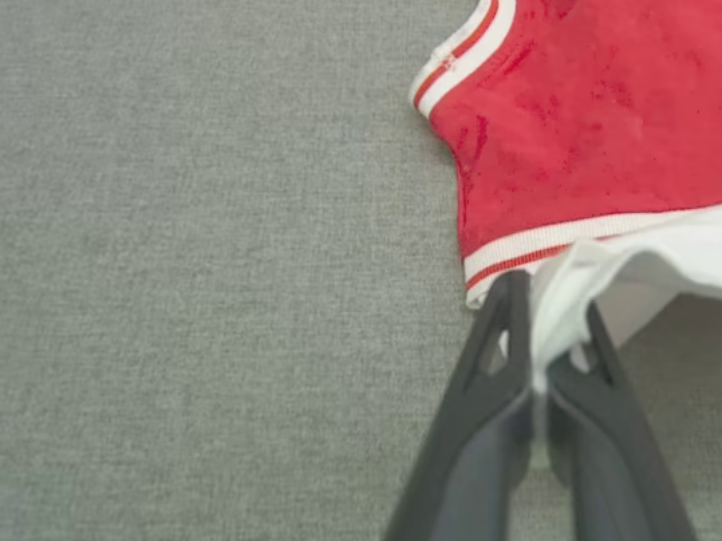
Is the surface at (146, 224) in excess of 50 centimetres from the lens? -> no
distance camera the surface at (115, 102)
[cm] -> 26.7
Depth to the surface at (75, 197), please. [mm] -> 243
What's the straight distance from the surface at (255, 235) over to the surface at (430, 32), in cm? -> 11.5
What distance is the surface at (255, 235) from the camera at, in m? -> 0.224
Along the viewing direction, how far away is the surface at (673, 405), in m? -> 0.175
